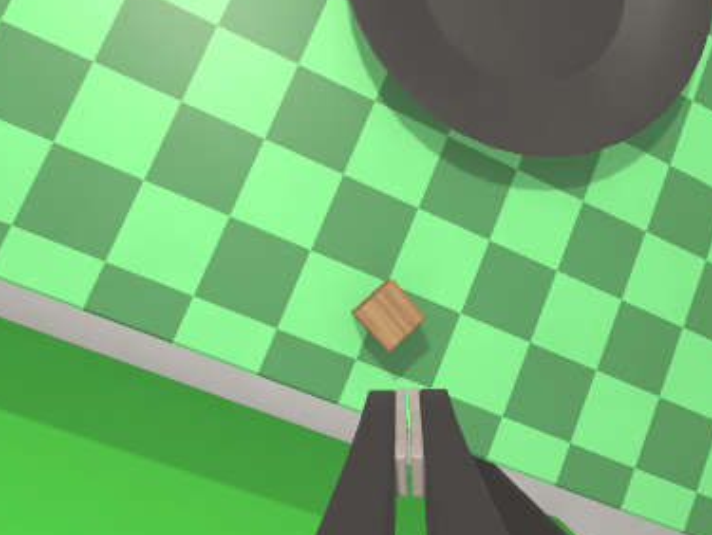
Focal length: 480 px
> What's the camera depth reading for the spot at pixel <259, 266>? Use mm.
277 millimetres
> Camera distance of the plate near <538, 25>? Use mm.
293 millimetres
> What's the range from the camera to the spot at pixel <507, 355>? Use mm.
287 millimetres
> The block near <388, 315> closer than 200 millimetres to the lens? True or false?
False
> what is distance of the spot at pixel <678, 19> to the camera
Use mm.
289 millimetres
